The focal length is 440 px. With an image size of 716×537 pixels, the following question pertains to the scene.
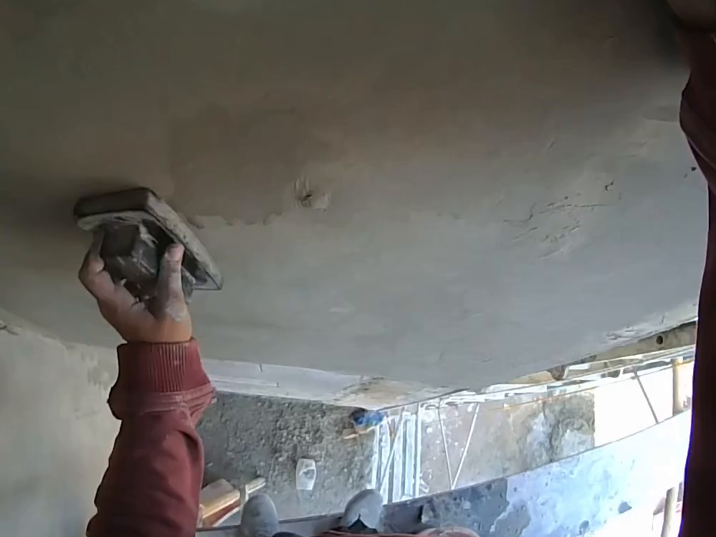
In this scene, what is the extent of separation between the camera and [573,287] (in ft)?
1.392

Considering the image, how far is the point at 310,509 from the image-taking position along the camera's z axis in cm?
197.5

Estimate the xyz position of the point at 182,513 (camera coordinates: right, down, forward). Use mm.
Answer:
(-143, 206, 308)

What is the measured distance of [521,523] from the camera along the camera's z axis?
1.216m

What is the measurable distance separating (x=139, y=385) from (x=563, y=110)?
36.6 cm

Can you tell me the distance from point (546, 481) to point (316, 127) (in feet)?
4.825

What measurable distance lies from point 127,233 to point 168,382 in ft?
0.426

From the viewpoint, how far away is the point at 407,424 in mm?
3602

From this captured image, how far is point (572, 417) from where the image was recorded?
5766 millimetres

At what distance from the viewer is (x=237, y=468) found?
6.395 feet

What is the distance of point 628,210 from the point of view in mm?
286

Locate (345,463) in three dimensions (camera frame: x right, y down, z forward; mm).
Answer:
(-43, 981, 2077)

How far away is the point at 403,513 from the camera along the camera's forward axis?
1.162 metres

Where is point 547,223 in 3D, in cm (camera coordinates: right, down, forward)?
(14.9, -3.8, 32.2)

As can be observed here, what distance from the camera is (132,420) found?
12.63 inches
